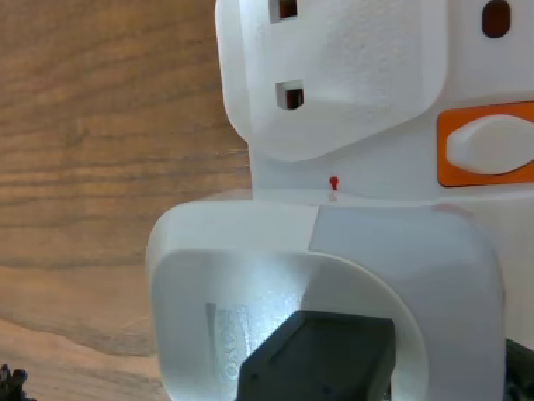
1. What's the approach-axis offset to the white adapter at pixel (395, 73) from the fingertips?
around 2.1 cm
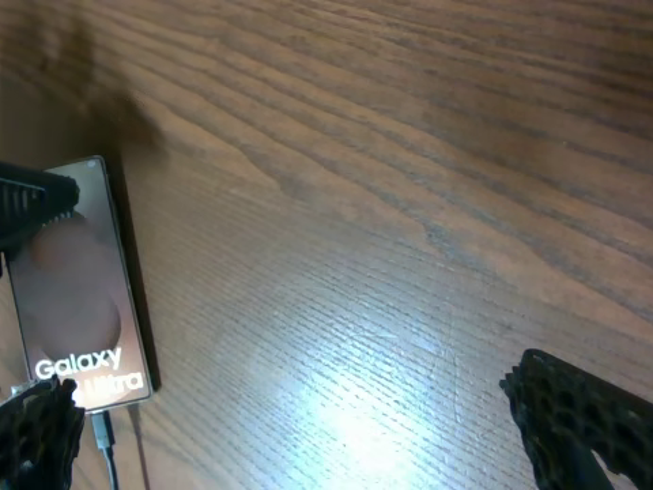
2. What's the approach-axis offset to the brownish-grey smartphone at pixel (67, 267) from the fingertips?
around 18.0 cm
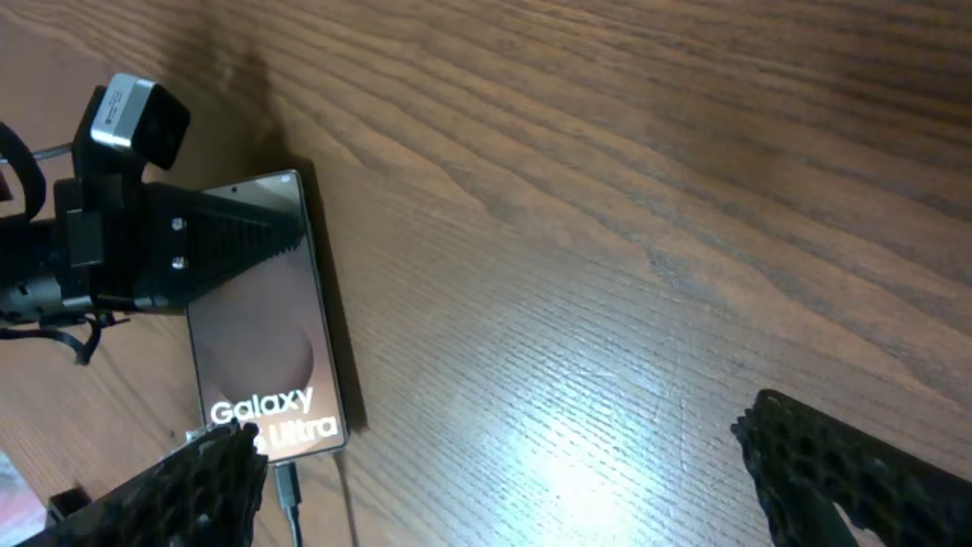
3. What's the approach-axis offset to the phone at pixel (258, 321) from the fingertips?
around 17.7 cm
